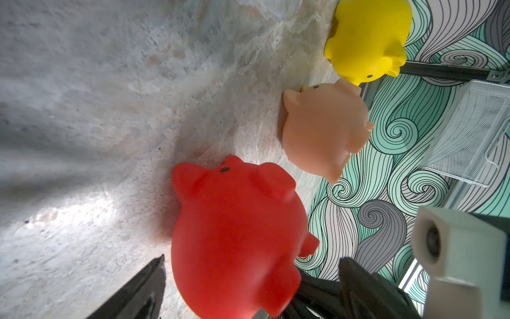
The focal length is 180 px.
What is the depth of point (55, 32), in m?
0.071
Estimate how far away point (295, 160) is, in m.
0.256
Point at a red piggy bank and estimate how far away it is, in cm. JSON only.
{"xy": [241, 235], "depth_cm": 10.7}
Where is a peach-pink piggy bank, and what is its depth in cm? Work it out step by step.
Position in the image: (328, 127)
Endpoints: (319, 84), (337, 180)
Size in the image = sqrt((337 - 319)^2 + (180 - 84)^2) = 98 px
Actual size ≈ 11.5 cm
Depth = focal length * actual size / size in the image = 180 * 11.5 / 98 = 21.1 cm
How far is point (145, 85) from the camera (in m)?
0.103
